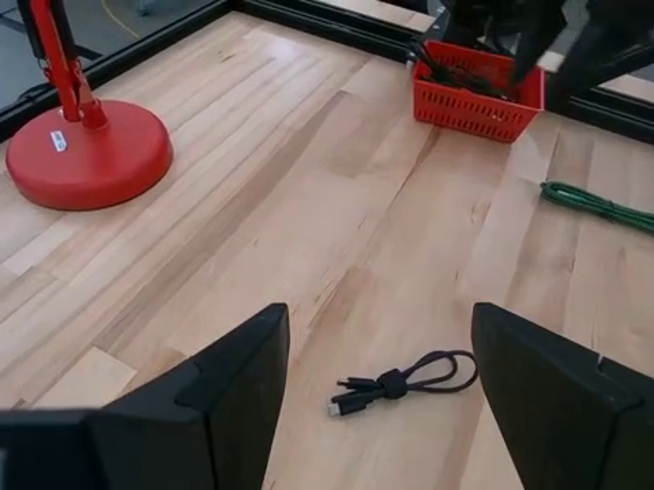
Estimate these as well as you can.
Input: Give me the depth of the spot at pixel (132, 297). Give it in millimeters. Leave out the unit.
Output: 361
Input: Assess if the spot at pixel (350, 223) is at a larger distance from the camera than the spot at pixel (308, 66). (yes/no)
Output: no
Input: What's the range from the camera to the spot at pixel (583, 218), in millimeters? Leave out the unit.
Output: 456
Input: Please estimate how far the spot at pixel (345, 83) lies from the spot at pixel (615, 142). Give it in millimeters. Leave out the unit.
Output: 360
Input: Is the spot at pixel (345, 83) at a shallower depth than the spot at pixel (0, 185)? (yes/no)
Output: no
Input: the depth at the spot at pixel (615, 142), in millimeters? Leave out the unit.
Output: 554
